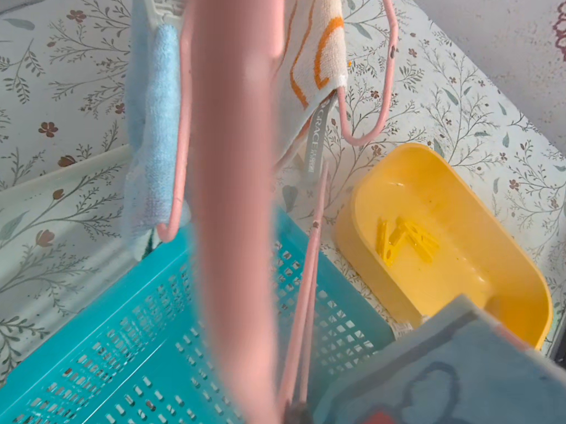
How far is the yellow tray seen at <471, 282> from me, looking through this camera?
(1) 77.8 centimeters
(2) 46.2 centimeters
2

Roughly how far is the yellow tray seen at <471, 282> from the spot at pixel <542, 236> in the actual scene?
(1) 16.8 centimeters
(2) 9.8 centimeters
1

Which is closer: the spot at pixel <105, 343>, the spot at pixel <530, 297>?
(1) the spot at pixel <530, 297>
(2) the spot at pixel <105, 343>
2

Where along the depth axis is the spot at pixel <524, 38>, counting from the camera?
(1) 61.5 centimeters
(2) 172.0 centimeters
(3) 86.7 centimeters
(4) 122.1 centimeters
1

distance camera the spot at pixel <438, 259>
(1) 91.1 centimeters
(2) 45.9 centimeters
2

How far is the spot at pixel <524, 38> from the spot at pixel <438, 259>?
(1) 42.1 centimeters
(2) 24.5 centimeters
(3) 14.2 centimeters
(4) 8.3 centimeters
1

Are the camera and the spot at pixel <455, 132> separated by more than 100 centimeters?
(1) No
(2) Yes
1

What is the true 3D distance from the spot at pixel <455, 132> to the spot at pixel <105, 343>?
(1) 25.4 centimeters
(2) 52.7 centimeters
2

